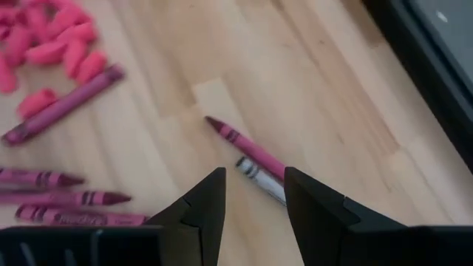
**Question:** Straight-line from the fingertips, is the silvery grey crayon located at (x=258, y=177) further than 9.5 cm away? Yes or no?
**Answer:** No.

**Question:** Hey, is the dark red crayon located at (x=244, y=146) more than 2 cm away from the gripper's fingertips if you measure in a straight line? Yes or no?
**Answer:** Yes.

